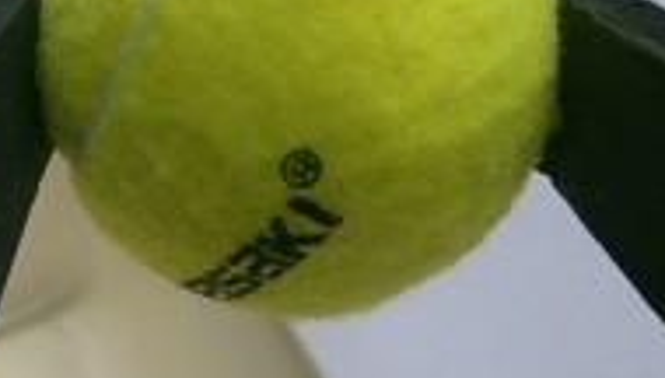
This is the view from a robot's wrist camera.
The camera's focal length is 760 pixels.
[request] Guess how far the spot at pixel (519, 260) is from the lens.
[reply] Along the camera's viewing axis, the spot at pixel (519, 260) is 13.9 inches out.
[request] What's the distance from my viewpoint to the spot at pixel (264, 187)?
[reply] The range from the camera to the spot at pixel (264, 187) is 3.5 inches.
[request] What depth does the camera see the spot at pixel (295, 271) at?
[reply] The distance between the lens and the spot at pixel (295, 271) is 3.8 inches.
